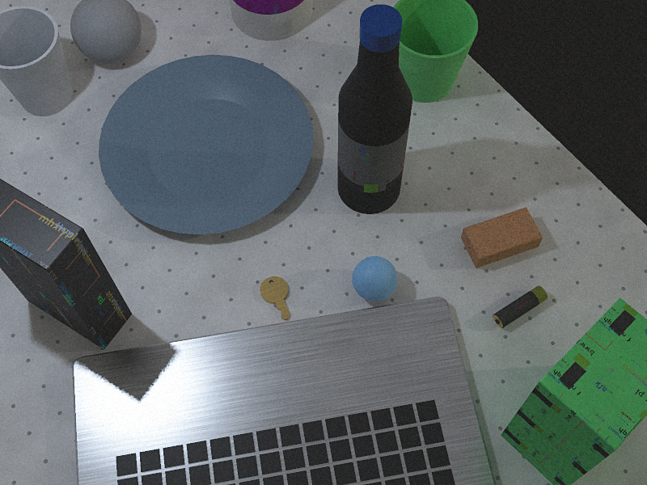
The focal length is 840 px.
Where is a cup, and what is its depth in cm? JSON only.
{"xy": [434, 38], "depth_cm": 84.5}
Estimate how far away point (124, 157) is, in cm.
80.5
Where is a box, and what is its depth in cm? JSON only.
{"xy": [501, 237], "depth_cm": 75.2}
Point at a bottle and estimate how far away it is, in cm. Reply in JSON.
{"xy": [374, 116], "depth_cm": 65.6}
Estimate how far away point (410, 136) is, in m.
0.827
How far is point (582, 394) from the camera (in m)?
0.558
